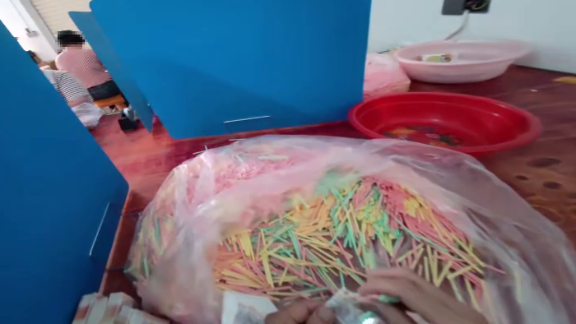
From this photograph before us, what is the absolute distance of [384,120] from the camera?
0.827 m

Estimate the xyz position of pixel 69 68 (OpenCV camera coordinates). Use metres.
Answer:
(-1.722, -0.955, 1.527)

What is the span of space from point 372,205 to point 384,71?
0.627 metres

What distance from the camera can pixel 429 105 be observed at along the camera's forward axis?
814 millimetres

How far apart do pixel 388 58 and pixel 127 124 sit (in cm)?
106.9

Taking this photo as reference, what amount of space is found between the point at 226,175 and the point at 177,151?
1.170 feet

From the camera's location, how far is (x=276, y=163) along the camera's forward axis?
61.1 centimetres

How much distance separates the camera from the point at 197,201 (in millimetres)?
494

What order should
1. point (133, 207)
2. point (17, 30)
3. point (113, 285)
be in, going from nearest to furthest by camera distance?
point (113, 285) < point (133, 207) < point (17, 30)

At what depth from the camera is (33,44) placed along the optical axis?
3.123m

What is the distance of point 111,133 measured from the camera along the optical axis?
984mm

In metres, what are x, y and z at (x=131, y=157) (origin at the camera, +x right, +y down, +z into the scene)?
(-0.521, 0.003, 0.802)

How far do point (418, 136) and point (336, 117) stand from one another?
20.4 centimetres

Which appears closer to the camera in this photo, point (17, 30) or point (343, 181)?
point (343, 181)

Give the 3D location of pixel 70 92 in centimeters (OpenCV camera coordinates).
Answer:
(-107.8, -43.1, 99.8)

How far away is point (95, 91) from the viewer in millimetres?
1883

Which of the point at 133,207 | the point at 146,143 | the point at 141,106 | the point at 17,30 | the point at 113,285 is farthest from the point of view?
the point at 17,30

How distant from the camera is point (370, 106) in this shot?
0.783 meters

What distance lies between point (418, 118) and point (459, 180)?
1.069ft

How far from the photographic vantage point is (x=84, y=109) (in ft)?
3.122

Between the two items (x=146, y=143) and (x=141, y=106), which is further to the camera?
(x=146, y=143)

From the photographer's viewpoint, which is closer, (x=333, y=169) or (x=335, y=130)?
(x=333, y=169)

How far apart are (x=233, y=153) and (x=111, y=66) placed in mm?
506
